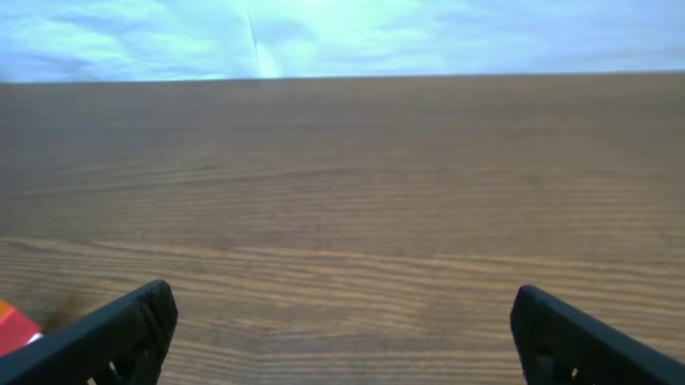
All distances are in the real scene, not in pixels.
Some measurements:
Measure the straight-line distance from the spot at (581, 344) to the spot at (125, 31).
Approximately 74 centimetres.
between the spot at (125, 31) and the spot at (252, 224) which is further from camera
The spot at (125, 31).
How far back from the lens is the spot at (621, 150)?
Approximately 40 centimetres.
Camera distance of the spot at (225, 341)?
Approximately 25 centimetres.
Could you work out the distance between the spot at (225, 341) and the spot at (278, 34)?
Approximately 49 centimetres.
